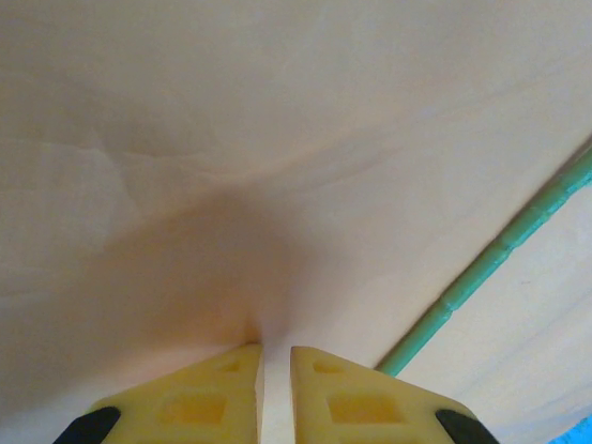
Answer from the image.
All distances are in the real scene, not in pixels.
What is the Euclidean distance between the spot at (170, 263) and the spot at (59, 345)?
Approximately 2.5 cm
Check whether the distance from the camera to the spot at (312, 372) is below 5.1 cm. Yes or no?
No
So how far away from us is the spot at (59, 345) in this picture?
Approximately 7.4 cm
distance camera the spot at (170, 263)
Approximately 7.3 cm
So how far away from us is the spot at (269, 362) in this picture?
Approximately 10.4 cm
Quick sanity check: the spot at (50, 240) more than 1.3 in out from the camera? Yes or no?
Yes
